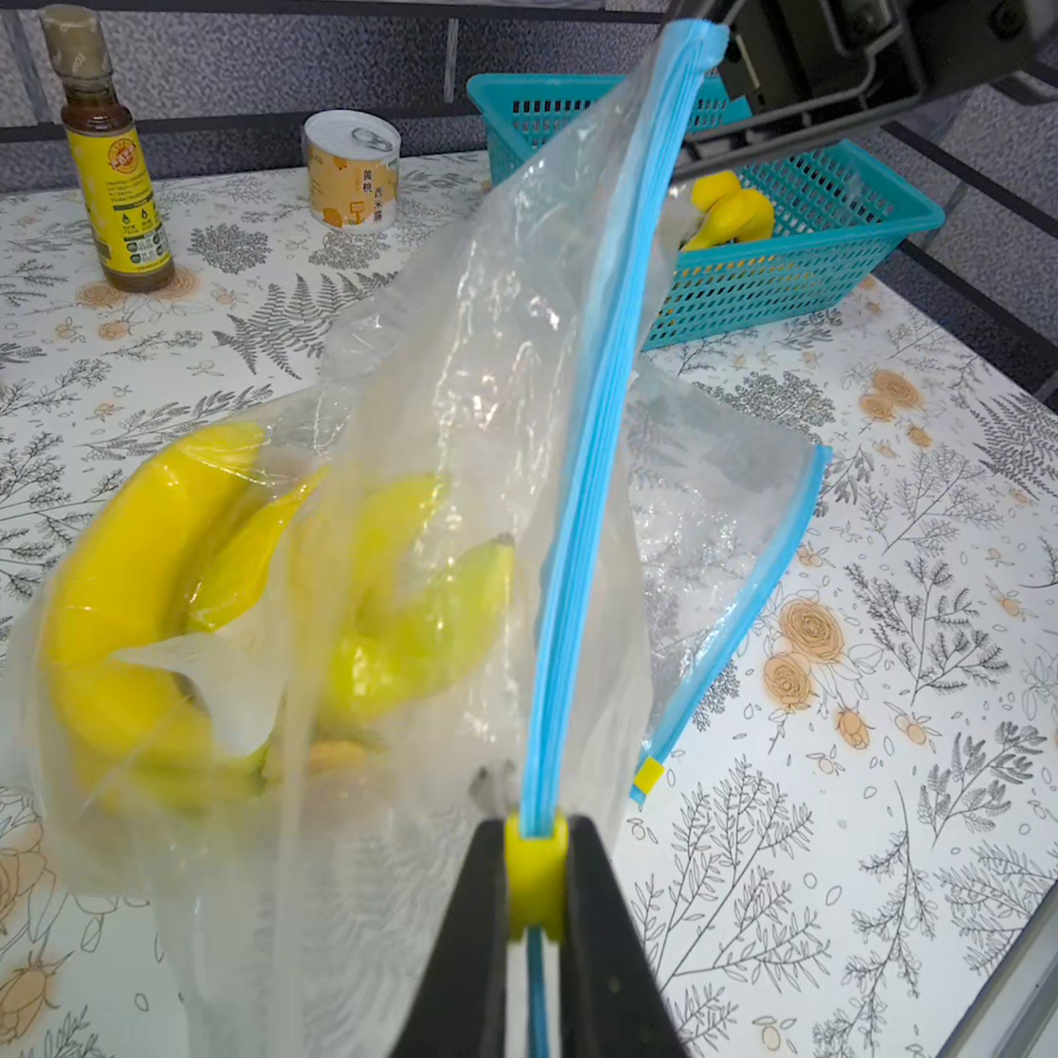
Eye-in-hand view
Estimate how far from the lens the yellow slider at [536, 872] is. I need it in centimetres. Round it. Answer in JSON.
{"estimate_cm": 8}
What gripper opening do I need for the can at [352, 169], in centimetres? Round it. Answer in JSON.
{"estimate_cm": 7}
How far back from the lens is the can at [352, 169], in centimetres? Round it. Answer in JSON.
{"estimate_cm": 50}
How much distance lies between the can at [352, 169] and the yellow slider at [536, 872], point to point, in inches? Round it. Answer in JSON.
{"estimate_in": 20}
